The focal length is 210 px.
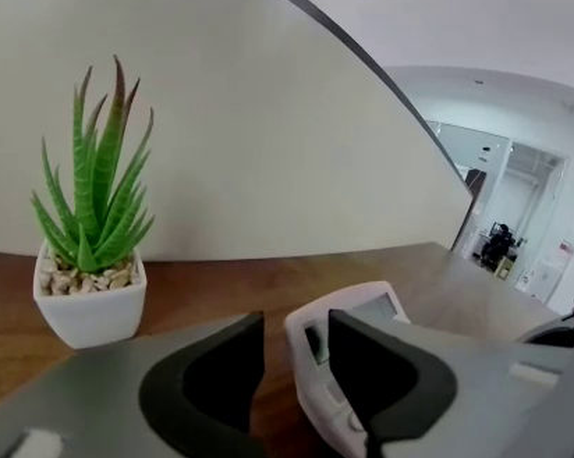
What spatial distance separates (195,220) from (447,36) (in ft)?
9.40

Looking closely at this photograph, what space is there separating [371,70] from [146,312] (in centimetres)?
32.4

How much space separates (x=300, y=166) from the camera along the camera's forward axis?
0.702 ft

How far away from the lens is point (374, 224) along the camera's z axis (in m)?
0.35

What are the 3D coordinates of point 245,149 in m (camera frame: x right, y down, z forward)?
(-0.037, -0.069, 0.175)

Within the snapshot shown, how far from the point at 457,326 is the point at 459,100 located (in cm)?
389.6

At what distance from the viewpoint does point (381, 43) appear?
1.95 metres

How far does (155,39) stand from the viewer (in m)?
0.10

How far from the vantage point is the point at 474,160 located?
8.539 ft

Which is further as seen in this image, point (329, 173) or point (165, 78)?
point (329, 173)

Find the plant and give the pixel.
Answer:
[92, 235]

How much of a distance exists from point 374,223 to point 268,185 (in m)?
0.23

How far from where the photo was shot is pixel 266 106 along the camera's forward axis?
165 millimetres

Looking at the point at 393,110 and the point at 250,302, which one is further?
the point at 393,110

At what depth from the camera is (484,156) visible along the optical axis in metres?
2.46

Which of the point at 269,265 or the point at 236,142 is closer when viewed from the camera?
the point at 236,142

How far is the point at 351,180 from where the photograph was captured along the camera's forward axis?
268 millimetres

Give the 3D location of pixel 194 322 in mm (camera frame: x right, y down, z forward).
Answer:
(-64, 64, 135)
